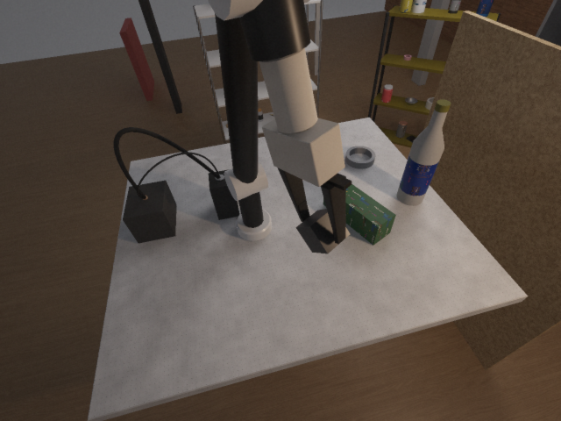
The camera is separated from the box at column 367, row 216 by 764 millimeters.
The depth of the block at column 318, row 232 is 409 millimeters.
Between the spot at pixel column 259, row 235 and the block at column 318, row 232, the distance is 413 millimeters.
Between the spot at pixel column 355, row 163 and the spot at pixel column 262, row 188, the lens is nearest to the spot at pixel column 262, row 188.
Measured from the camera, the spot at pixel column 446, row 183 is 1284 millimeters away.
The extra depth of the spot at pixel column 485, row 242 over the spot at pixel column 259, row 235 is 338 millimeters.
